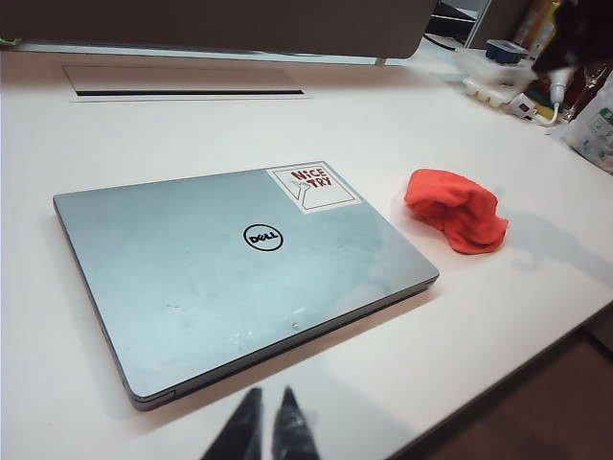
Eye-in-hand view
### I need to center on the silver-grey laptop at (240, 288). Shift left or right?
Left

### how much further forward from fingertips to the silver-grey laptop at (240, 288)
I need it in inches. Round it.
10 in

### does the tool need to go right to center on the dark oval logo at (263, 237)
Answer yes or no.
No

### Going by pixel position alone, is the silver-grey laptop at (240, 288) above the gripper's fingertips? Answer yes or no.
Yes

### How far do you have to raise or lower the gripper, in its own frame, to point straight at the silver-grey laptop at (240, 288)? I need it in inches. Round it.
Down: 6 in

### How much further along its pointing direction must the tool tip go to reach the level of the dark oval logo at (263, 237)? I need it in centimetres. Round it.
32 cm

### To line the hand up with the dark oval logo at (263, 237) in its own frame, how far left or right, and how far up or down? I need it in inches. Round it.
Left: 2 in and down: 6 in

